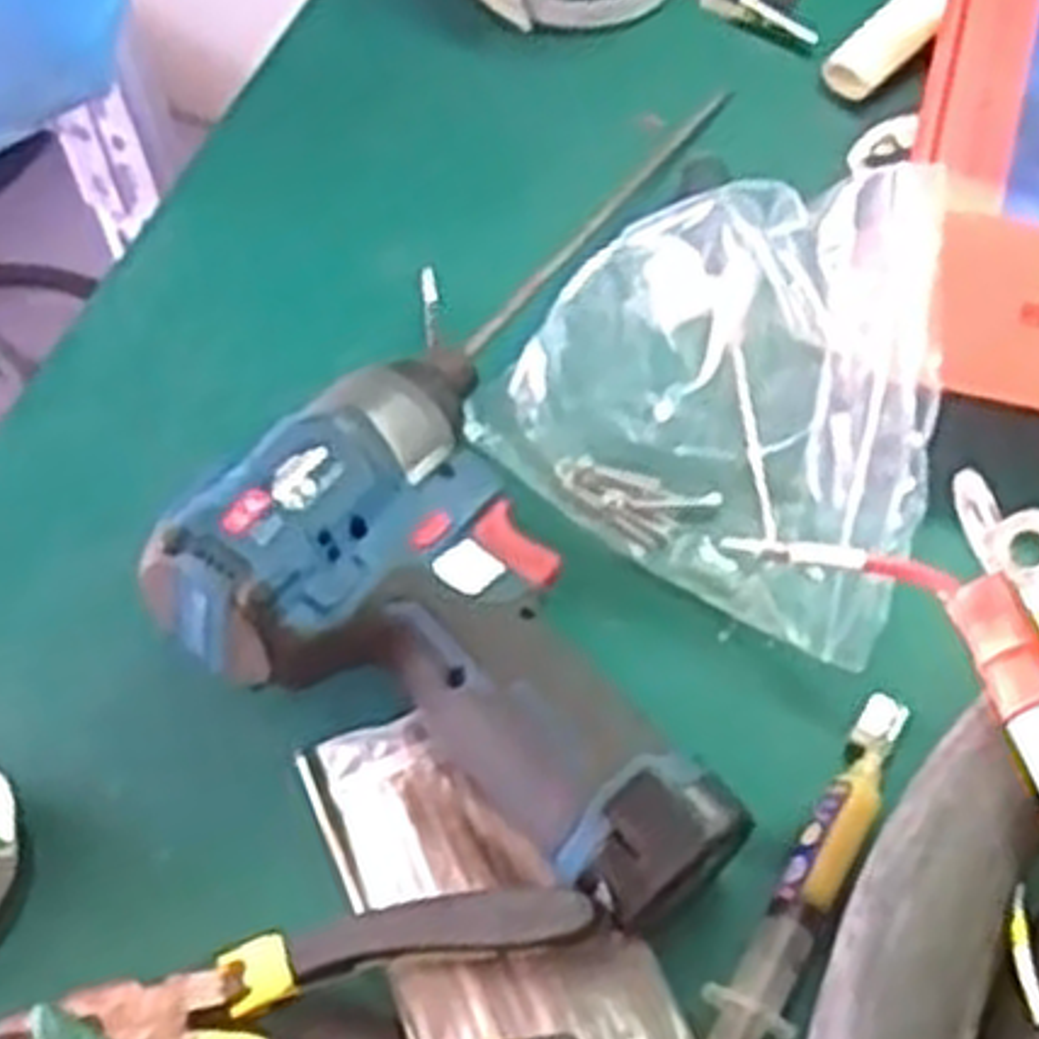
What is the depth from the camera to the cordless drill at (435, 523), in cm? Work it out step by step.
Opposite edges: (659, 145), (654, 926)
Real size across the view ≈ 23.4 cm
Size in the image = √((659 - 654)² + (926 - 145)²) = 781 px
Focal length ≈ 1820 px
Distance = focal length × real size / size in the image = 1820 × 23.4 / 781 = 54.5 cm
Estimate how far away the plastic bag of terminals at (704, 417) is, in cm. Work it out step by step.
Opposite edges: (850, 176), (854, 675)
Real size across the view ≈ 15.5 cm
Size in the image = √((854 - 850)² + (675 - 176)²) = 499 px
Distance = focal length × real size / size in the image = 1820 × 15.5 / 499 = 56.5 cm
